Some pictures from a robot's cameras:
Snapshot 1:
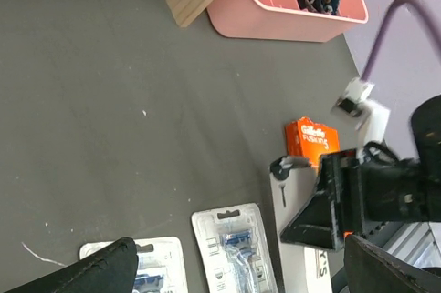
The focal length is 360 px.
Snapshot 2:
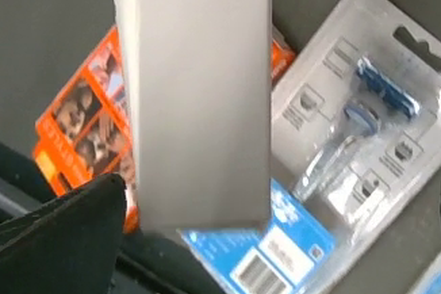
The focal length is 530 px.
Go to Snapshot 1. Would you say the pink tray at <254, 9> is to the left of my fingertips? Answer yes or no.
no
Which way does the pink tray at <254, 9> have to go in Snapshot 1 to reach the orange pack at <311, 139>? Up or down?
down
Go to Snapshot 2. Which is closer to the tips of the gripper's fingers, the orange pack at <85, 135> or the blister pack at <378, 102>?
the blister pack
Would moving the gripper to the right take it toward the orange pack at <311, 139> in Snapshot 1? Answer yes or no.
yes
